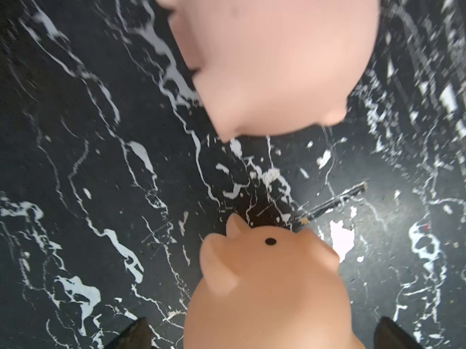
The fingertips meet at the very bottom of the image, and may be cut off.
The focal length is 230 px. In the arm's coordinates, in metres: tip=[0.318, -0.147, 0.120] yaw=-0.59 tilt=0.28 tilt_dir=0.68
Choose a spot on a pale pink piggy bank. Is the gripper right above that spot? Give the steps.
Pale pink piggy bank: pixel (280, 56)
Where the gripper would land: (261, 303)
Error right in the picture ≈ 0.008 m
Error up in the picture ≈ 0.103 m
Picture right, in the arm's axes = (cos(yaw), sin(yaw)) = (cos(-0.59), sin(-0.59)) = (0.831, -0.556)
Picture up, in the arm's axes = (-sin(yaw), cos(yaw)) = (0.556, 0.831)
Move = error right * picture right + error up * picture up = 0.008 * (0.831, -0.556) + 0.103 * (0.556, 0.831) = (0.064, 0.081) m
Target = tip + move = (0.318, -0.147) + (0.064, 0.081) = (0.382, -0.066) m
Length of the move = sqrt(0.064^2 + 0.081^2) = 0.103 m
Lined up (within 0.02 m)? 0.103 >= 0.02, so no
